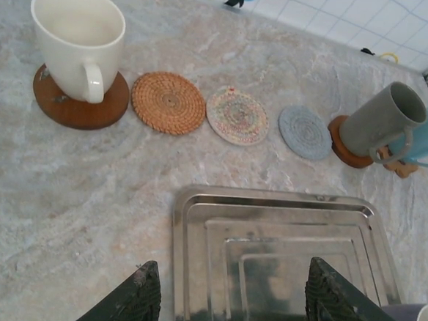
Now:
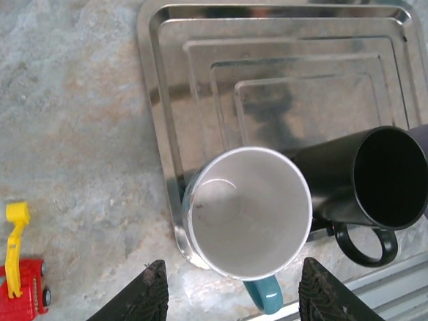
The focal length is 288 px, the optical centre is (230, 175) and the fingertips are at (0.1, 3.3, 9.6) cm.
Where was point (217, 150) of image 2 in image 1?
[220, 313]
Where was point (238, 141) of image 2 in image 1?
[238, 305]
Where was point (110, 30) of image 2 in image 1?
[153, 207]
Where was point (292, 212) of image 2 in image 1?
out of view
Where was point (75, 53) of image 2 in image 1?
[125, 222]
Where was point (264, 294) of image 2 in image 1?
out of view
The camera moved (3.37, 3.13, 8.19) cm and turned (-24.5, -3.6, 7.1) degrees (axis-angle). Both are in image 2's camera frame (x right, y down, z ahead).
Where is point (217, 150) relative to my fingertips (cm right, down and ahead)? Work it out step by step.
Same point in image 1: (220, 313)
Lens distortion: small
Without the rotation = (220, 313) rotated by (24.5, 3.6, -7.1) degrees = (247, 180)
Parallax in x = 247 - 217 = 30 px
Pixels from centre = 247 - 230 = 17 px
Depth = (focal length * move right - pixels from centre * move ahead) / parallax = (288 * 3.37 - 17 * 8.19) / 30 = (970.56 - 139.23) / 30 = 831.33 / 30 = 27.7 cm
Right of the camera = (x - centre x) * depth / focal length = (217 - 230) * 27.7 / 288 = -1.3 cm
Down from the camera = (y - centre y) * depth / focal length = (150 - 175) * 27.7 / 288 = -2.4 cm
Offset = (right, down, depth) - fingertips = (-1.3, -2.4, 27.7) - (0.1, 3.3, 9.6) = (-1.4, -5.7, 18.1) cm
Is that point where the fingertips would close? no
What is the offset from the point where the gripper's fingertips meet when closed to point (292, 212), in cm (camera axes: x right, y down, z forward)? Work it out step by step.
Same point in image 1: out of view, so can't triangulate
Depth ~ 19.9 cm
Right of the camera = (x - centre x) * depth / focal length = (292 - 230) * 19.9 / 288 = 4.3 cm
Down from the camera = (y - centre y) * depth / focal length = (212 - 175) * 19.9 / 288 = 2.6 cm
Offset = (right, down, depth) - fingertips = (4.3, 2.6, 19.9) - (0.1, 3.3, 9.6) = (4.2, -0.7, 10.3) cm
Is that point where the fingertips would close? no
